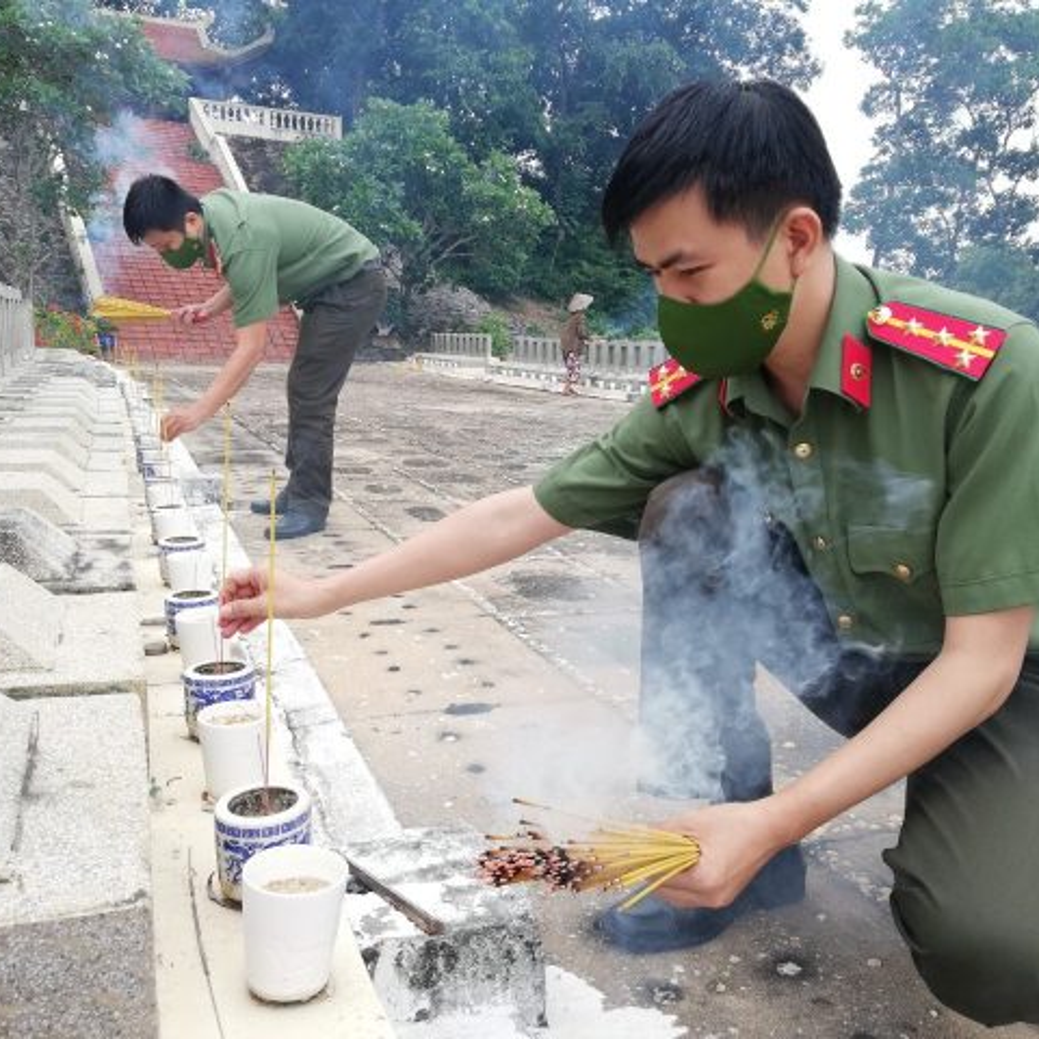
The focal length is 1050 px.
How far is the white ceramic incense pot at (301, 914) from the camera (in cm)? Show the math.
Endpoints: (296, 843), (292, 1003)
Actual size ≈ 22.6 cm
Size in the image = √((296 - 292)² + (1003 - 843)²) = 160 px
Distance = focal length × actual size / size in the image = 1050 × 22.6 / 160 = 148.3 cm
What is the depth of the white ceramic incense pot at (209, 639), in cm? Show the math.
Endpoints: (178, 650), (237, 639)
Actual size ≈ 15.0 cm
Size in the image = √((237 - 178)² + (650 - 639)²) = 60 px
Distance = focal length × actual size / size in the image = 1050 × 15.0 / 60 = 262.5 cm
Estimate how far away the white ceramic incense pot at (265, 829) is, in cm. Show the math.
Endpoints: (236, 790), (236, 906)
Actual size ≈ 18.5 cm
Size in the image = 906 - 790 = 116 px
Distance = focal length × actual size / size in the image = 1050 × 18.5 / 116 = 167.5 cm
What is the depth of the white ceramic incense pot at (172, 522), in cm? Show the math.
Endpoints: (152, 525), (197, 525)
Actual size ≈ 16.7 cm
Size in the image = 197 - 152 = 45 px
Distance = focal length × actual size / size in the image = 1050 × 16.7 / 45 = 389.7 cm
